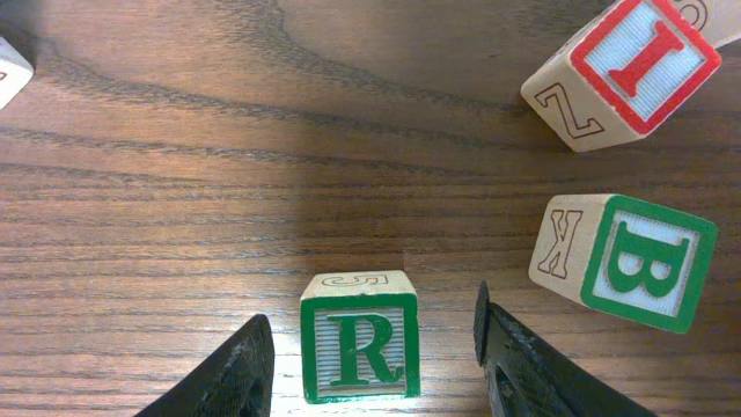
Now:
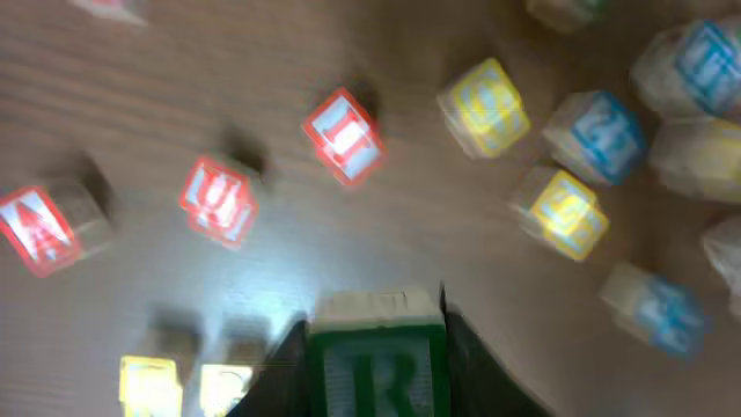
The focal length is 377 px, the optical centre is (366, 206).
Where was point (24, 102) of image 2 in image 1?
out of view
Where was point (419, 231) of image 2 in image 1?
out of view
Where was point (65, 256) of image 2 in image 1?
out of view
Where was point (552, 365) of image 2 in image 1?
out of view
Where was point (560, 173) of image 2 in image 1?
out of view
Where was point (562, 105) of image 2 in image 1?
out of view
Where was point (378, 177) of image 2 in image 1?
out of view
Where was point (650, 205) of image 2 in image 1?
out of view
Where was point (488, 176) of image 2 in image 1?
out of view
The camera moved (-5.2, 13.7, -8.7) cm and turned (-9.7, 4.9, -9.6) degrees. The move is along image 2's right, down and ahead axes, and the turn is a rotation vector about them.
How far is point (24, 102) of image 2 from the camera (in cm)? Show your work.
In image 1: out of view, so can't triangulate
Depth by eye ≈ 20.8 cm
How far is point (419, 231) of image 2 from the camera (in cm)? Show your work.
In image 1: out of view, so can't triangulate
Depth by eye ≈ 24.2 cm
